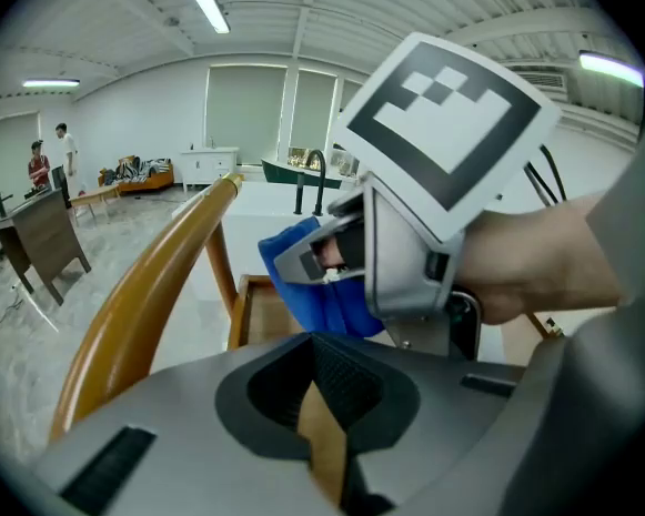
1. Can you tell how far the cloth seen at [318, 297] is from the camera (inches)? No need to be exact.
6 inches
2. The surface at [298, 209] is how far from the camera (inches)? No need to be exact.
29 inches
3. Which object lies further away from the lens, the surface at [372, 225] or the surface at [244, 139]?
the surface at [244, 139]
4. Which is nearest the camera out of the surface at [299, 251] and the surface at [298, 171]?
the surface at [299, 251]
